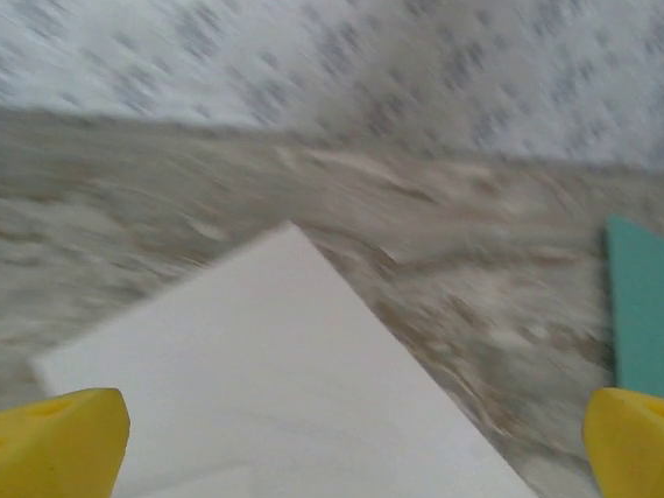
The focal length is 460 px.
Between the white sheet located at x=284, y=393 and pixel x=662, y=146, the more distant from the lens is pixel x=662, y=146.
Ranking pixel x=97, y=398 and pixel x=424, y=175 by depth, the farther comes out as pixel x=424, y=175.
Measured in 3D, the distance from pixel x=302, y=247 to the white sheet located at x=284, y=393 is 12.3cm.
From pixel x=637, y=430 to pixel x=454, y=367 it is 28.4cm.
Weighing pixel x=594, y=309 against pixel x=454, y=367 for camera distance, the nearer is pixel x=454, y=367.
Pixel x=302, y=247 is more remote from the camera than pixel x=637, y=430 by 31.2cm.
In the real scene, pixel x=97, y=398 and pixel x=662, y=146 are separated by 61.3cm, point to point.
